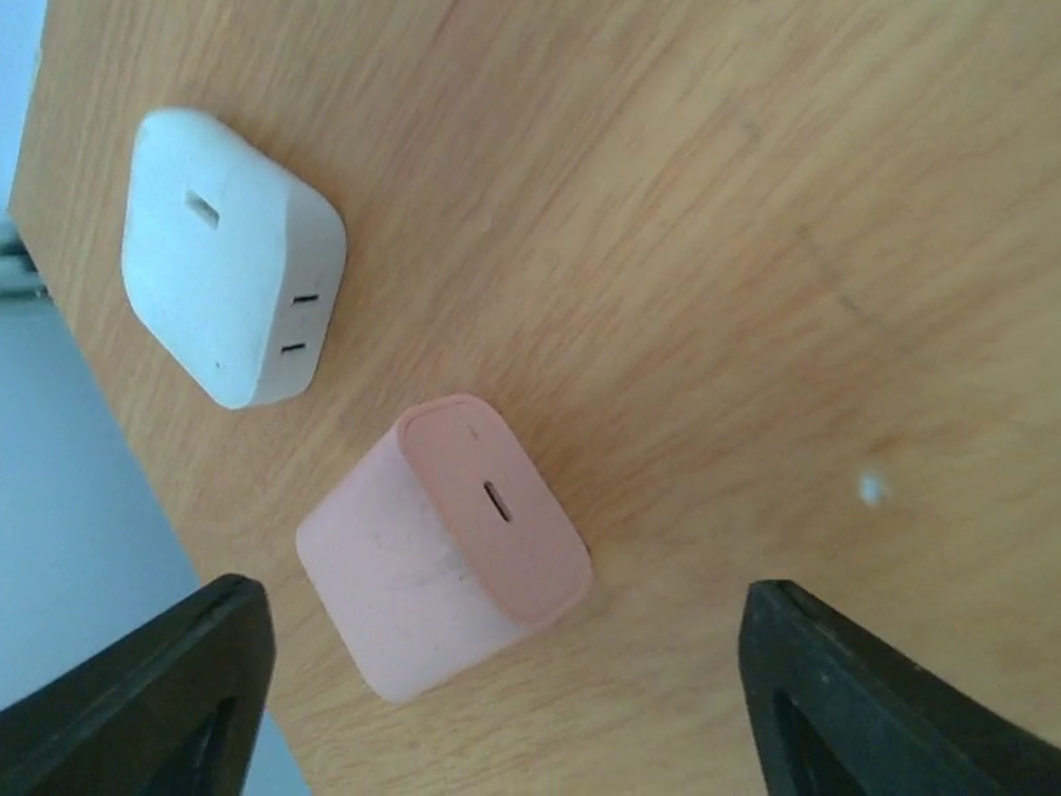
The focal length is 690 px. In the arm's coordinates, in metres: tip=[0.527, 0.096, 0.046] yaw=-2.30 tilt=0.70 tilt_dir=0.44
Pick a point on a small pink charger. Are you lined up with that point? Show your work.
Small pink charger: pixel (444, 552)
Spot straight below the gripper: (620, 536)
Error right in the picture ≈ -0.016 m
Error up in the picture ≈ 0.002 m
Picture right, in the arm's axes = (cos(yaw), sin(yaw)) = (cos(-2.30), sin(-2.30)) = (-0.666, -0.746)
Picture up, in the arm's axes = (-sin(yaw), cos(yaw)) = (0.746, -0.666)
Move = error right * picture right + error up * picture up = -0.016 * (-0.666, -0.746) + 0.002 * (0.746, -0.666) = (0.012, 0.011) m
Target = tip + move = (0.527, 0.096) + (0.012, 0.011) = (0.539, 0.107) m
Distance to move = sqrt(0.012^2 + 0.011^2) = 0.016 m
Lined up (within 0.02 m)? 0.016 < 0.02, so yes
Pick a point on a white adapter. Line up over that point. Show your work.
White adapter: pixel (234, 247)
Spot straight below the gripper: (620, 536)
Error right in the picture ≈ -0.086 m
Error up in the picture ≈ 0.049 m
Picture right, in the arm's axes = (cos(yaw), sin(yaw)) = (cos(-2.30), sin(-2.30)) = (-0.666, -0.746)
Picture up, in the arm's axes = (-sin(yaw), cos(yaw)) = (0.746, -0.666)
Move = error right * picture right + error up * picture up = -0.086 * (-0.666, -0.746) + 0.049 * (0.746, -0.666) = (0.094, 0.032) m
Target = tip + move = (0.527, 0.096) + (0.094, 0.032) = (0.621, 0.128) m
Distance to move = sqrt(0.094^2 + 0.032^2) = 0.099 m
Lined up already (within 0.02 m)? 0.099 >= 0.02, so no
